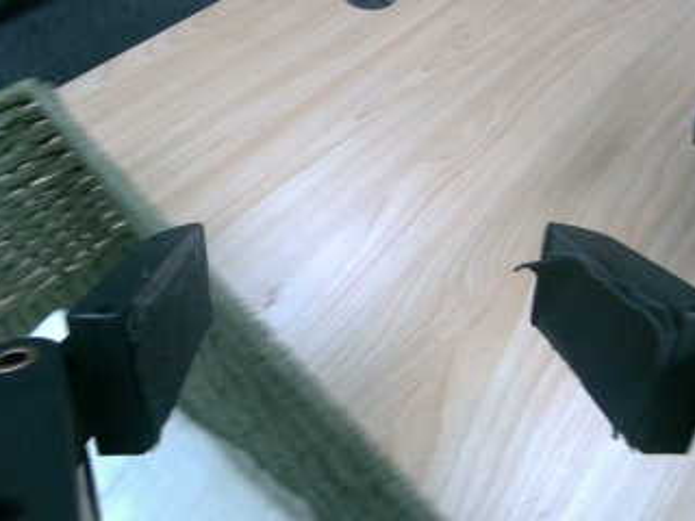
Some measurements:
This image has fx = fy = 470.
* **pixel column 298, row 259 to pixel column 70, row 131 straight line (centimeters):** 14.2
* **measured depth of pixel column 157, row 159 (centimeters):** 31.9
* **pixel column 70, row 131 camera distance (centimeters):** 17.4
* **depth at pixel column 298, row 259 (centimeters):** 28.6
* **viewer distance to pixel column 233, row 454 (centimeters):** 22.5
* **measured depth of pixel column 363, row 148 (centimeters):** 33.2
